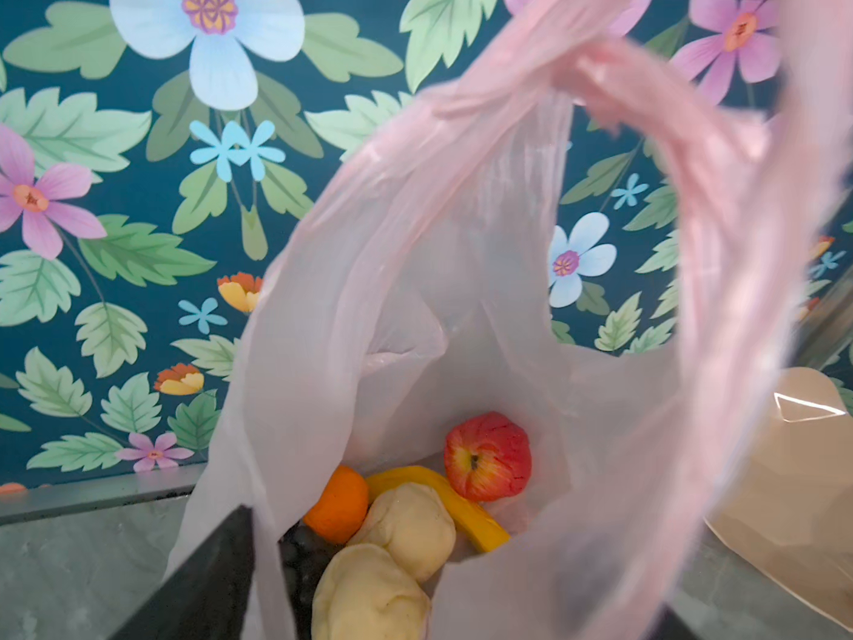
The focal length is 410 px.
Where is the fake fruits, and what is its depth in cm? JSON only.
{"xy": [411, 529], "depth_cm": 28.3}
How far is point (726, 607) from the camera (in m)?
0.327
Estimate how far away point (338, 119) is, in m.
0.243
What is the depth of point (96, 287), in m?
0.277
